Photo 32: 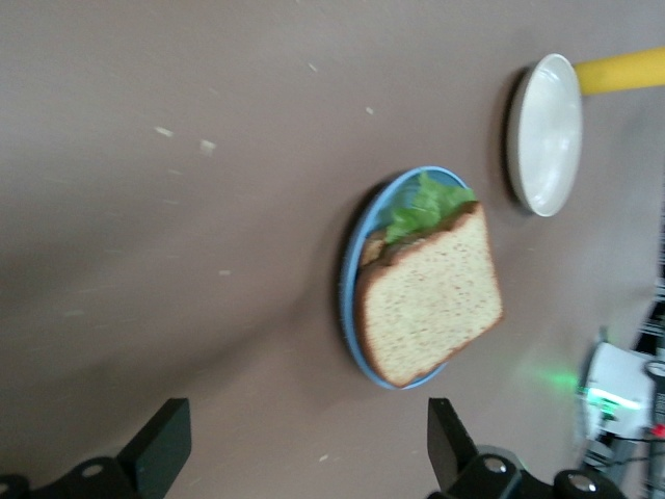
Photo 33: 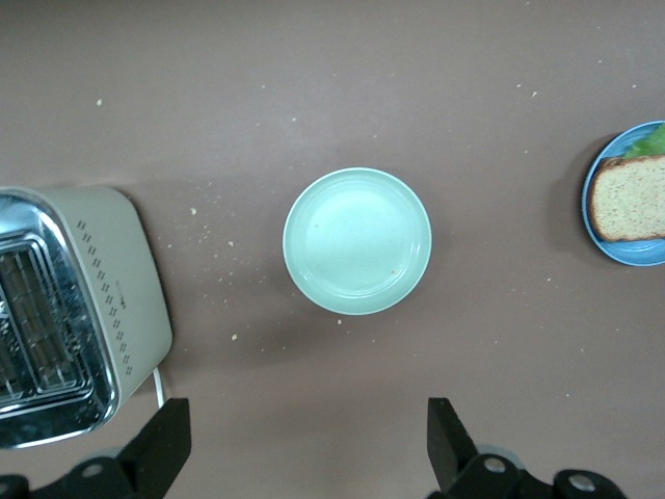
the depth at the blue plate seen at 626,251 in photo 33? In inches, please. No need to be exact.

It's roughly 23 inches from the lens.

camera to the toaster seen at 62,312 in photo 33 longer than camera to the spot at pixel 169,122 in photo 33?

No.

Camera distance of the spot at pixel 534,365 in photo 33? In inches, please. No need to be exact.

Maybe 24 inches.

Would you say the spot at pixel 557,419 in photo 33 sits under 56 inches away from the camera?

Yes.

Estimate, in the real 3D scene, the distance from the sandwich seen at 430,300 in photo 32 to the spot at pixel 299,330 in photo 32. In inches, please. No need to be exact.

Around 4 inches, point to point.

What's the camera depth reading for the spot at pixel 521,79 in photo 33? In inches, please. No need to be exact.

It's roughly 21 inches from the lens.

